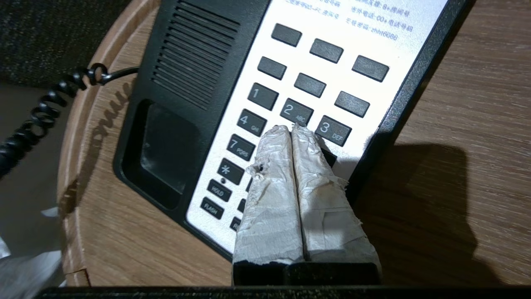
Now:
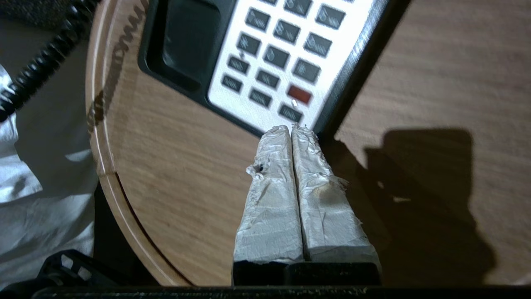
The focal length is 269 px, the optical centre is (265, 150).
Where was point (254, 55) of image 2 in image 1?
[238, 182]
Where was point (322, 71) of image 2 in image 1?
hidden
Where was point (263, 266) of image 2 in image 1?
on the gripper
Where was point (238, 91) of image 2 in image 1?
[219, 217]
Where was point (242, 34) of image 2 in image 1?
[225, 158]
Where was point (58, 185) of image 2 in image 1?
[31, 242]
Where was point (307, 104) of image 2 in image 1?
hidden
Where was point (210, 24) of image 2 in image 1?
[192, 138]
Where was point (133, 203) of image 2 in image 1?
out of view
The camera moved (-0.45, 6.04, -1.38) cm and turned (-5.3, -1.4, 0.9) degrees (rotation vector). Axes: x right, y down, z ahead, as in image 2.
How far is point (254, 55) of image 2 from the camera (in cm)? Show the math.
Match in image 1: (238, 182)
Lens distortion: small
Corrected for the turn = (238, 182) rotated by (5.3, 1.4, -0.9) degrees = (245, 157)
Parallax in y = 157 - 55 = 102 px
Pixels from centre = 157 - 150 = 7 px
Depth = (focal length * move down - pixels from centre * move ahead) / parallax = (269 * 6.04 - 7 * (-1.38)) / 102 = (1624.76 - (-9.66)) / 102 = 1634.42 / 102 = 16.0 cm
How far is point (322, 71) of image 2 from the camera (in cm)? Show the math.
Match in image 1: hidden, so can't triangulate
Depth: about 14.5 cm
